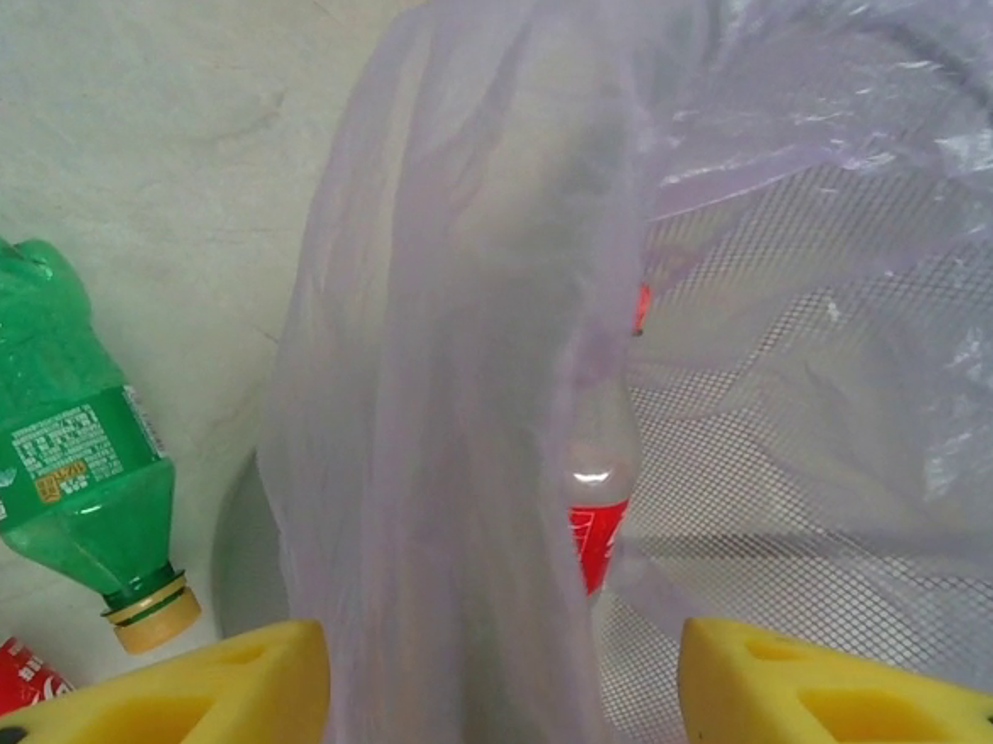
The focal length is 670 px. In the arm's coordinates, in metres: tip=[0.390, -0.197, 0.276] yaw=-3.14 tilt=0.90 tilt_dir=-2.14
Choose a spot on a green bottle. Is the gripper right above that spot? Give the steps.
Green bottle: at (66, 458)
Going straight down, the gripper lands at: (197, 607)
Error right in the picture ≈ -0.053 m
Error up in the picture ≈ 0.052 m
Picture right, in the arm's axes = (cos(yaw), sin(yaw)) = (cos(-3.14), sin(-3.14)) = (-1.000, -0.002)
Picture up, in the arm's axes = (-sin(yaw), cos(yaw)) = (0.002, -1.000)
Move = error right · picture right + error up · picture up = -0.053 · (-1.000, -0.002) + 0.052 · (0.002, -1.000) = (0.053, -0.052) m
New position = tip + move = (0.390, -0.197) + (0.053, -0.052) = (0.443, -0.249) m
Length of the move = √(0.053² + (-0.052)²) = 0.074 m
Lined up (within 0.02 m)? 0.074 ≥ 0.02, so no
